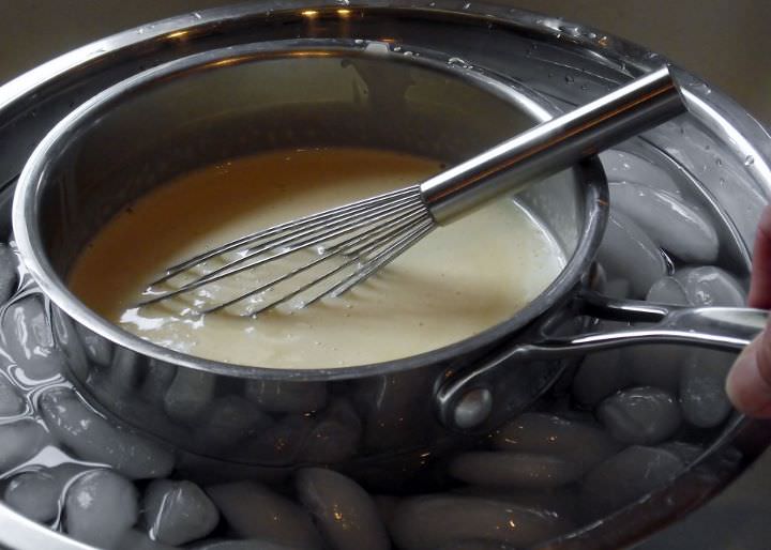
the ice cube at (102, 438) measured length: 0.045 meters
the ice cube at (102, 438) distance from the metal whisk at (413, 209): 0.132 meters
